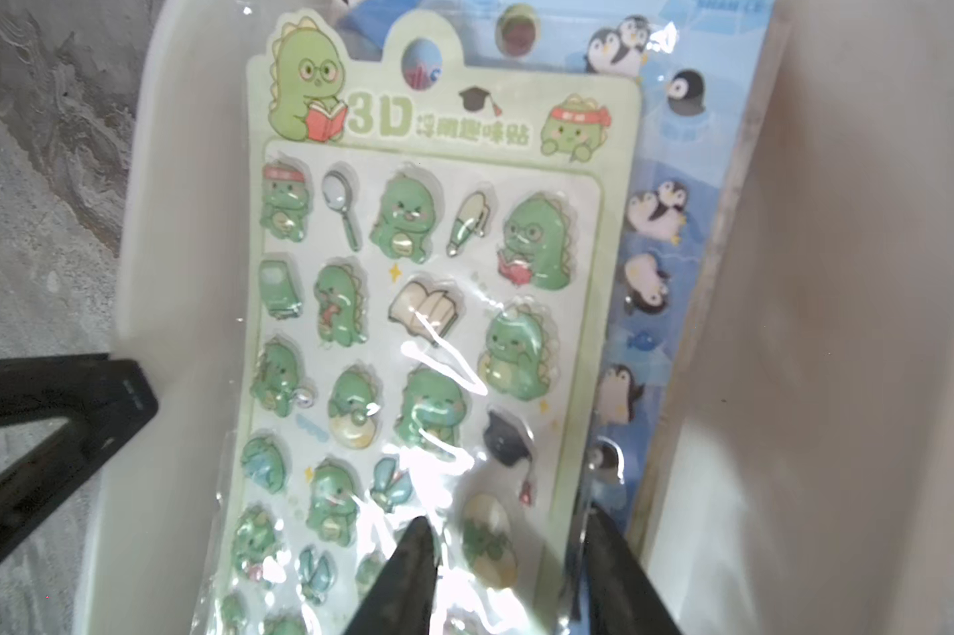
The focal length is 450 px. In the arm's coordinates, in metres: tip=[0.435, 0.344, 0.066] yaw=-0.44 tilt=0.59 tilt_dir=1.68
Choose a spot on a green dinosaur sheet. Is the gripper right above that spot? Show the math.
Green dinosaur sheet: at (425, 278)
Spot straight below the gripper: (523, 541)
Offset right in the image: about -0.021 m
Offset up in the image: about 0.052 m
Image right, in the arm's axes = (cos(yaw), sin(yaw)) = (cos(-0.44), sin(-0.44)) = (0.905, -0.426)
Image up, in the arm's axes = (-sin(yaw), cos(yaw)) = (0.426, 0.905)
Move = offset right * image right + offset up * image up = -0.021 * (0.905, -0.426) + 0.052 * (0.426, 0.905) = (0.003, 0.056) m
New position = tip + move = (0.435, 0.344) + (0.003, 0.056) = (0.438, 0.400) m
Length of the move = sqrt(0.003^2 + 0.056^2) = 0.056 m
Lined up (within 0.02 m)? 0.056 >= 0.02, so no
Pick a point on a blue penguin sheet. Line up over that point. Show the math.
Blue penguin sheet: at (676, 182)
Spot straight below the gripper: (523, 541)
Offset right in the image: about 0.030 m
Offset up in the image: about 0.070 m
Image right, in the arm's axes = (cos(yaw), sin(yaw)) = (cos(-0.44), sin(-0.44)) = (0.905, -0.426)
Image up, in the arm's axes = (-sin(yaw), cos(yaw)) = (0.426, 0.905)
Move = offset right * image right + offset up * image up = 0.030 * (0.905, -0.426) + 0.070 * (0.426, 0.905) = (0.057, 0.051) m
New position = tip + move = (0.435, 0.344) + (0.057, 0.051) = (0.492, 0.395) m
Length of the move = sqrt(0.057^2 + 0.051^2) = 0.076 m
Lined up to begin with (within 0.02 m)? 0.076 >= 0.02, so no
